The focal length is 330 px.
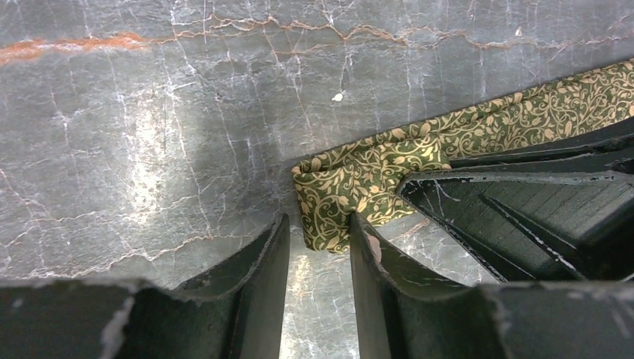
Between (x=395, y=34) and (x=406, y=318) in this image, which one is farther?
(x=395, y=34)

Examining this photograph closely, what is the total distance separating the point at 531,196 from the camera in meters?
0.12

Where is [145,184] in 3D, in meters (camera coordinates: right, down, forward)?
(-0.070, 0.002, 0.133)

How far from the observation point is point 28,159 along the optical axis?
120mm

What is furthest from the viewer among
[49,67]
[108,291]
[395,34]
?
[395,34]

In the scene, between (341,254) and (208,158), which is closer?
(208,158)

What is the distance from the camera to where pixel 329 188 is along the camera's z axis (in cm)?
14.0

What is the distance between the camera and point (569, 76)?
183 mm

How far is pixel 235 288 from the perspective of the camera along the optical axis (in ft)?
0.22

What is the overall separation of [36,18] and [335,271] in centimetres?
15.7

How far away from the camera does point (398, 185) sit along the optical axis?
0.495 ft

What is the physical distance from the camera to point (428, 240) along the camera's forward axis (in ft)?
0.59

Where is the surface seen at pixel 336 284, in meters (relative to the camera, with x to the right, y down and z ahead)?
(0.010, 0.054, 0.168)

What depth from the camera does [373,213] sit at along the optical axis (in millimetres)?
151

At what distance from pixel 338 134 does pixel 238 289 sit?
0.10 metres

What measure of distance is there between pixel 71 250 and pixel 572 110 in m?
0.25

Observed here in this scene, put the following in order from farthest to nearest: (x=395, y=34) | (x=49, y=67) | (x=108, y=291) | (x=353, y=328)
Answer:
(x=353, y=328) > (x=395, y=34) > (x=49, y=67) > (x=108, y=291)

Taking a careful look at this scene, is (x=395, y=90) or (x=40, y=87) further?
(x=395, y=90)

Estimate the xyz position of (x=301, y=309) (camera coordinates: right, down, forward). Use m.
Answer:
(-0.008, 0.066, 0.165)

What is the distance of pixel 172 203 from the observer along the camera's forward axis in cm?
13.7

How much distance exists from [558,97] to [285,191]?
0.15 metres

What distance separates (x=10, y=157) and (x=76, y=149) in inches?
0.82

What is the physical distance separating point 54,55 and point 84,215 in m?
0.06
